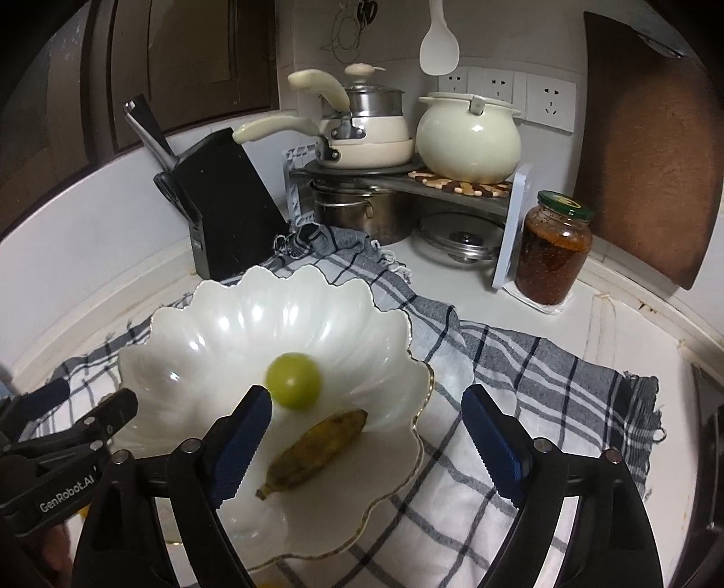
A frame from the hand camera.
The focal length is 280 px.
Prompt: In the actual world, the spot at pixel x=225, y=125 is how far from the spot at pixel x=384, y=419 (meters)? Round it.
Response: about 0.52 m

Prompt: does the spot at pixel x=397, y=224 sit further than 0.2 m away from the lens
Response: yes

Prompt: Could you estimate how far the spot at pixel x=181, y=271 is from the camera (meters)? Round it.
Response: about 0.42 m

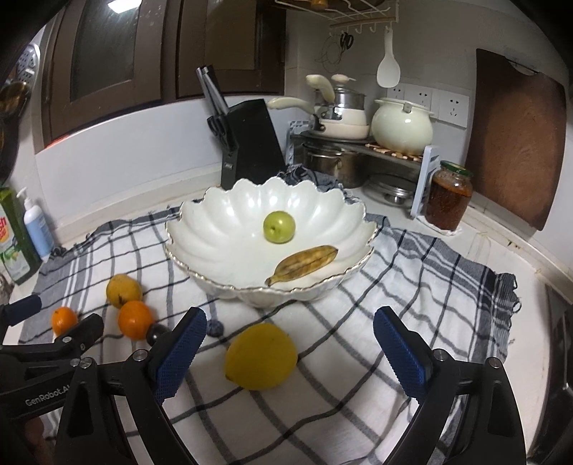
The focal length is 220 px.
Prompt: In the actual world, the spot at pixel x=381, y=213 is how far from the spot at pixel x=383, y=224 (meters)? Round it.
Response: about 0.10 m

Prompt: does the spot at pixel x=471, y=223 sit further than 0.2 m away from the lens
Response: yes

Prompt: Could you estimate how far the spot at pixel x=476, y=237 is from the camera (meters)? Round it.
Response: about 0.40 m

